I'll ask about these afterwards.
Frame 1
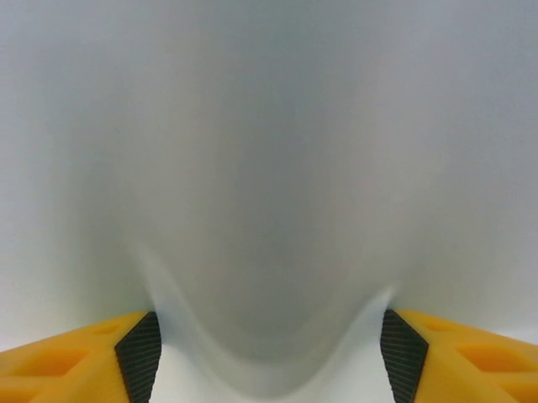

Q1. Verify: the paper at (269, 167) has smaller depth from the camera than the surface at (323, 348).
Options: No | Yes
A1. Yes

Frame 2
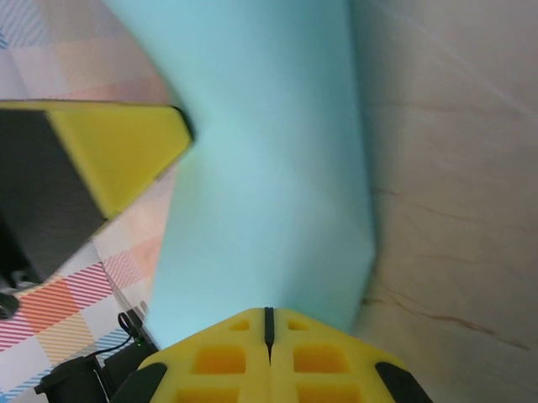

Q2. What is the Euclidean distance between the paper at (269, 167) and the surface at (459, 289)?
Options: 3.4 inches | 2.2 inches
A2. 2.2 inches

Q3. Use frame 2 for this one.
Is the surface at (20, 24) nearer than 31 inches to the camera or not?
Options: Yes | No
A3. Yes

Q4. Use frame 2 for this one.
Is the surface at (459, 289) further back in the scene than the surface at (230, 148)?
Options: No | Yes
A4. No

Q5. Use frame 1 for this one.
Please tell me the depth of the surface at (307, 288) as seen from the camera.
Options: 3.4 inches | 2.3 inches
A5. 3.4 inches

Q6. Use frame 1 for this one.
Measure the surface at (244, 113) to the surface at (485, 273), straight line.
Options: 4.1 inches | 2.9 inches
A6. 2.9 inches

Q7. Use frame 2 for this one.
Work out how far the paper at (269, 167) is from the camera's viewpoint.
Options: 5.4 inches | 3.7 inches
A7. 3.7 inches

